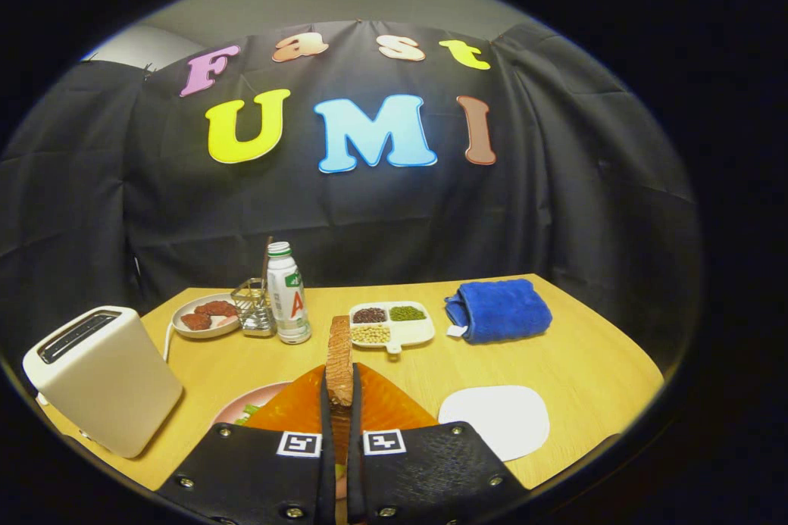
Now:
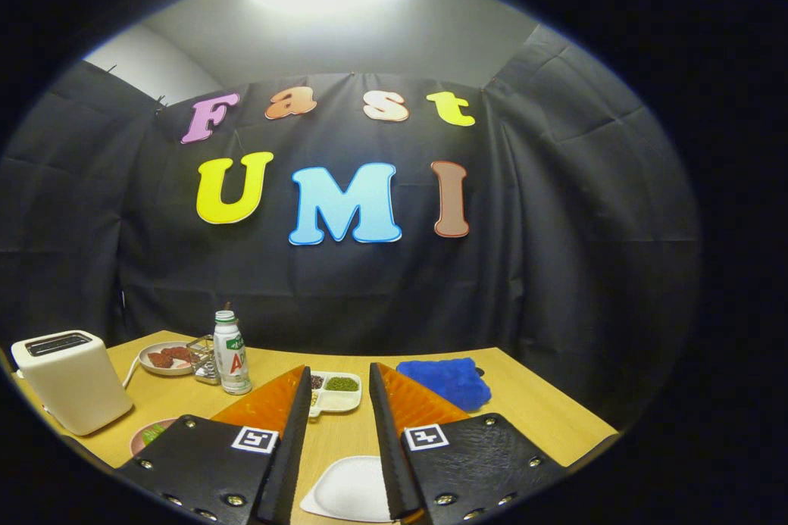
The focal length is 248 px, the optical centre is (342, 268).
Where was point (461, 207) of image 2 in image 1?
[487, 138]
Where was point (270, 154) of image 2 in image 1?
[287, 91]
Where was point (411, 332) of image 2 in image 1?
[451, 259]
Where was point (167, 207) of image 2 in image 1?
[175, 158]
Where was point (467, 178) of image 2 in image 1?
[490, 113]
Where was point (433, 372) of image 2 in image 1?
[497, 292]
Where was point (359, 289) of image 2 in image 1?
[398, 216]
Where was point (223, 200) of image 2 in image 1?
[240, 138]
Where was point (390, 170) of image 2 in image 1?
[417, 100]
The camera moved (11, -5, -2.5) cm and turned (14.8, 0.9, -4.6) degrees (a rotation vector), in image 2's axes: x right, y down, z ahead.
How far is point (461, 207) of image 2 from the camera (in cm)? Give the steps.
Match in image 1: (487, 138)
Lens distortion: too large to triangulate
Estimated depth ≈ 75.1 cm
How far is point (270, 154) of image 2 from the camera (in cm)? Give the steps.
Match in image 1: (287, 91)
Lens distortion: too large to triangulate
Estimated depth ≈ 81.0 cm
